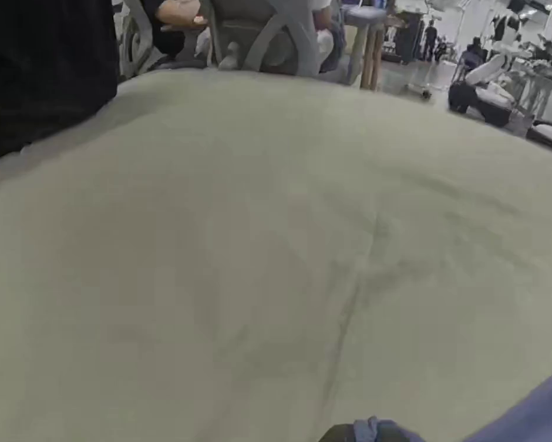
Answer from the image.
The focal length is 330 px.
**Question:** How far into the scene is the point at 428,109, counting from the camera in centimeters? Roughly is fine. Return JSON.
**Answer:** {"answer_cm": 76}

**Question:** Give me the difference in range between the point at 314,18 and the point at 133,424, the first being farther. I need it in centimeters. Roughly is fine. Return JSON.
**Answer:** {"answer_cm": 77}

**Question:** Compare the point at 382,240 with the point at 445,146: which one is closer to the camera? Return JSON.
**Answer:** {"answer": "point at 382,240"}

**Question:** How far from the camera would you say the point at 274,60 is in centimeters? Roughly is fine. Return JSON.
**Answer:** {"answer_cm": 103}

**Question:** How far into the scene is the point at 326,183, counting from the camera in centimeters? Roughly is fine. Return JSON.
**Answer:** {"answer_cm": 35}

